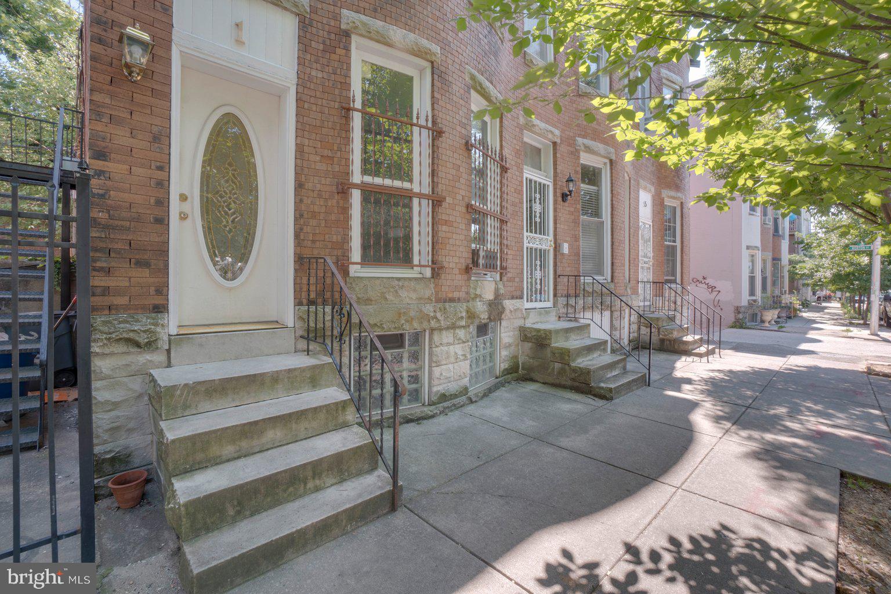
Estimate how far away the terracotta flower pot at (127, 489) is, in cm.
286.1
